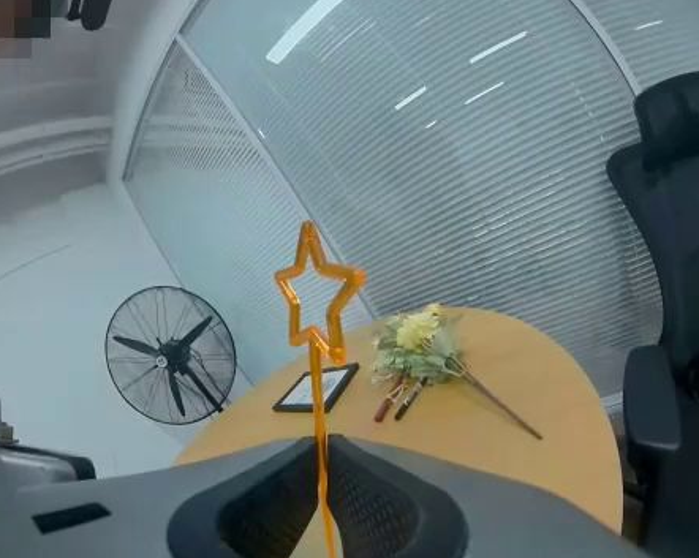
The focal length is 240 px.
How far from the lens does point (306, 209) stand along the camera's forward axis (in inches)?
34.07

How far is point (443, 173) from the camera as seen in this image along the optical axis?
667 millimetres

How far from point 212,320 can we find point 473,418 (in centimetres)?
119.6

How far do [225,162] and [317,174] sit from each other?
1.479ft

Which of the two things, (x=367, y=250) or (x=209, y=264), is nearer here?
(x=367, y=250)

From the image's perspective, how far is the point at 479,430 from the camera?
0.754 feet

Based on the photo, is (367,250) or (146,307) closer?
(367,250)

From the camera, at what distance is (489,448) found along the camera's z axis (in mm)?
202

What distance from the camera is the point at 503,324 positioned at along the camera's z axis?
0.396 m

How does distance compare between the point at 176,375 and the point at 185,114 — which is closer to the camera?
the point at 185,114

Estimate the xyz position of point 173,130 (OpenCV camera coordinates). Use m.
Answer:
(-0.871, -0.809, 0.972)

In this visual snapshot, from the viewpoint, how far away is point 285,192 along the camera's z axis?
0.864m

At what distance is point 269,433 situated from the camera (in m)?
0.436

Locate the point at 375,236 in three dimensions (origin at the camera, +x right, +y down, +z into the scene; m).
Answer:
(0.088, -0.145, 0.817)

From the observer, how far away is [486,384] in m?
0.291

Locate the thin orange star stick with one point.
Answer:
(320,438)

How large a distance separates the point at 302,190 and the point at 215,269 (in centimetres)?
69.6

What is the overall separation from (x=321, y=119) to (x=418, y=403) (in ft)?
2.794
